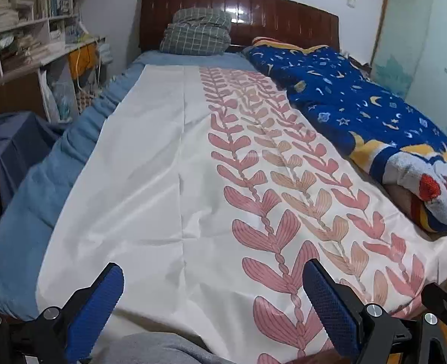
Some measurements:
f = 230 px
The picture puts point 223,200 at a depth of 380 mm.
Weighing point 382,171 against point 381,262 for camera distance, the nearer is point 381,262.
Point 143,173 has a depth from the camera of 416 mm.
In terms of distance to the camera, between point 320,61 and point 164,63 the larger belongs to point 320,61.
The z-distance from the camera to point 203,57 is 1357 mm.
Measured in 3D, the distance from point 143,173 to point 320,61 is 1539 mm.
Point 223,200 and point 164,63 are 1106 mm apart.
